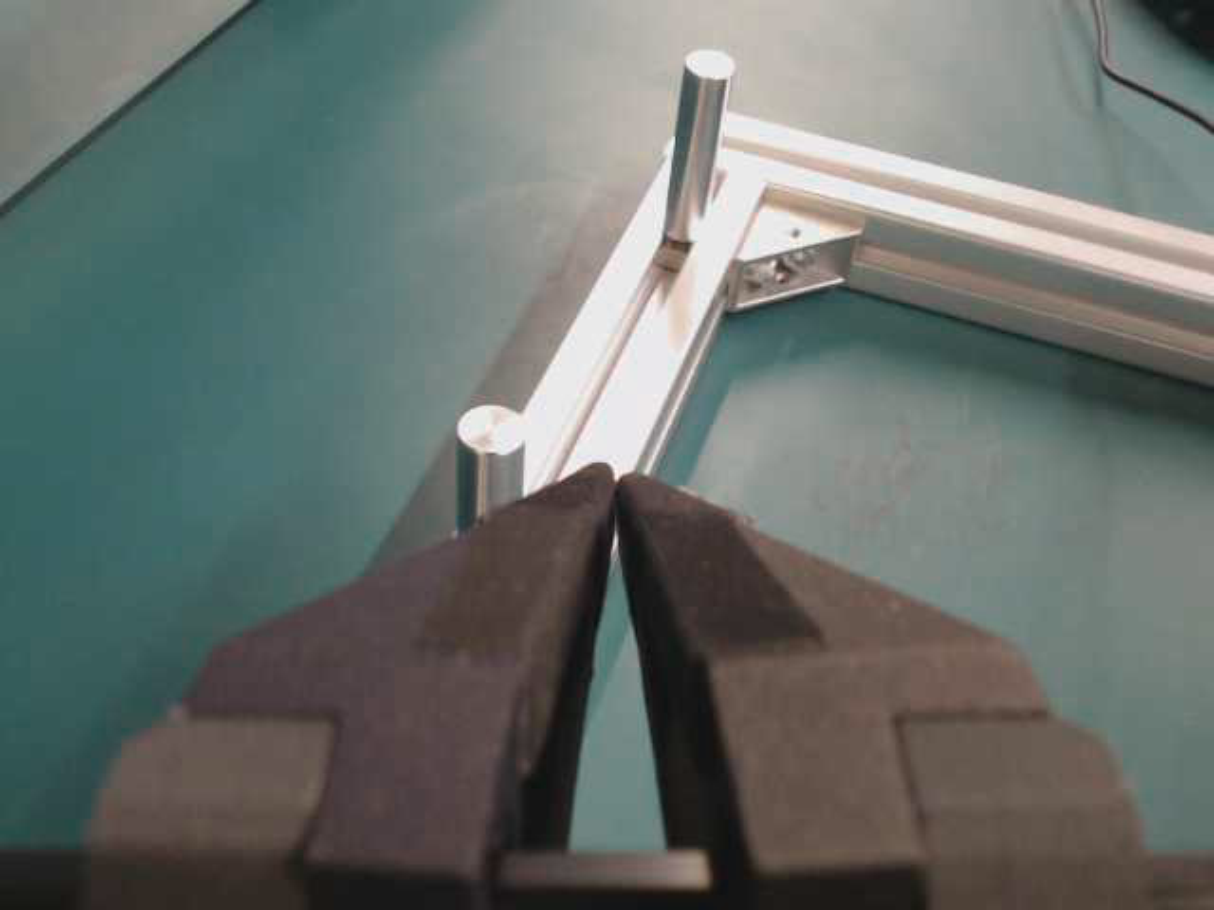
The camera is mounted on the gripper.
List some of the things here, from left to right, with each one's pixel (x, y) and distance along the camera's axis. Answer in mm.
1. silver metal rod: [490, 438], 205 mm
2. silver metal rod: [708, 72], 282 mm
3. aluminum profile frame: [1112, 285], 338 mm

